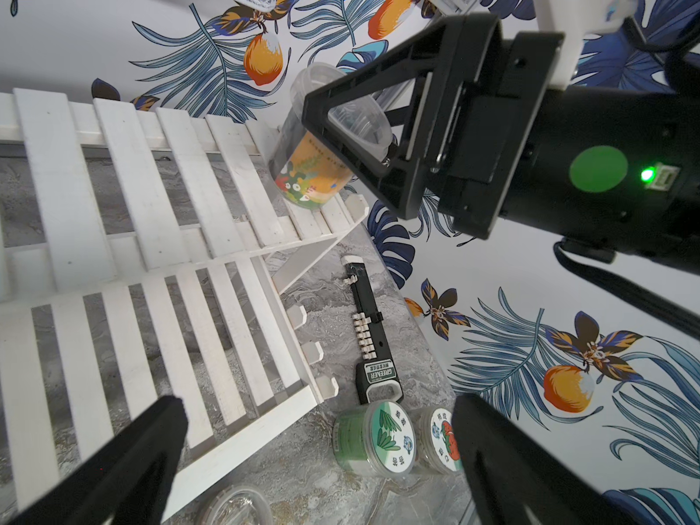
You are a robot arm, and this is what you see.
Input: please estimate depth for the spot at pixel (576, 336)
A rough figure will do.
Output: About 22 in.
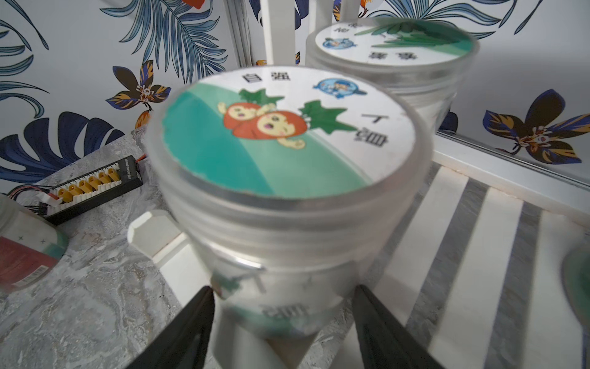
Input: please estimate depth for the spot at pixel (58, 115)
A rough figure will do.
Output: About 16 in.
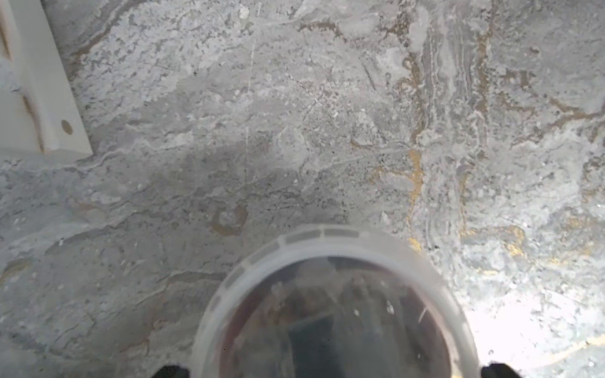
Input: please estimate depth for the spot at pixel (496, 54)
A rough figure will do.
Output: About 6 in.
